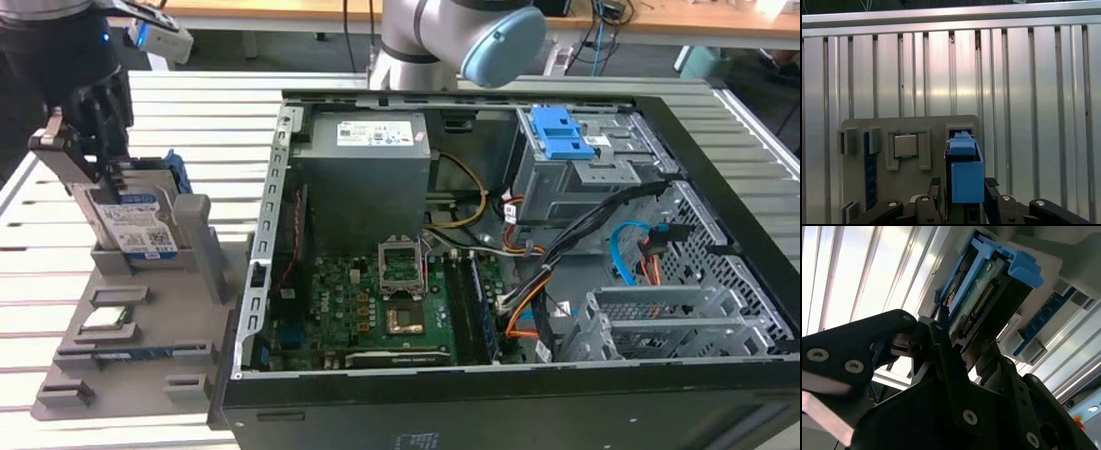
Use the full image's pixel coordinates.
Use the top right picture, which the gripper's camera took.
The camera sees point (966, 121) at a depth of 10.6 inches.
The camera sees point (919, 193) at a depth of 10.7 inches.
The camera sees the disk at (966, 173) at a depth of 4.7 inches.
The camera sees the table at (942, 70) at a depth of 11.2 inches.
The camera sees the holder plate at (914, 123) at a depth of 10.8 inches.
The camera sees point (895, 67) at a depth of 11.3 inches.
